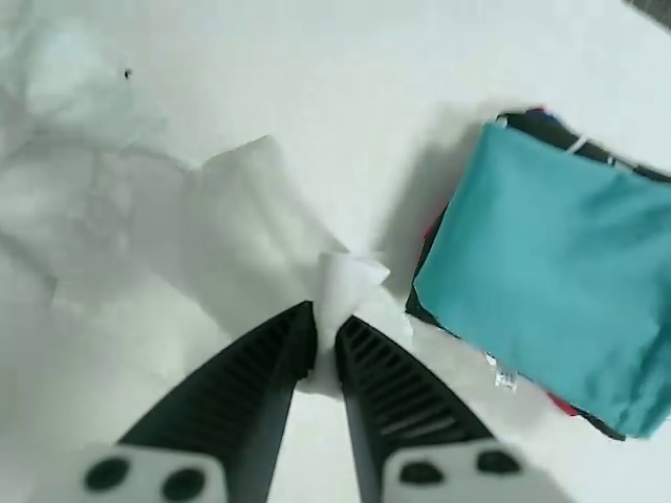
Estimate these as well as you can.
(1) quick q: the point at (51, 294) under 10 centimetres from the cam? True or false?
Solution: false
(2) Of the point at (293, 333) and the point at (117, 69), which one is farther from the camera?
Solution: point at (117, 69)
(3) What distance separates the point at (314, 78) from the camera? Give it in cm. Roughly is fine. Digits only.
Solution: 31
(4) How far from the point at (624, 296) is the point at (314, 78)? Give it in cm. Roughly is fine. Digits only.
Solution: 23
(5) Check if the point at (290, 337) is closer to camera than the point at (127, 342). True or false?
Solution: true
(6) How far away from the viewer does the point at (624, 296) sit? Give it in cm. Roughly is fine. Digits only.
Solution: 27
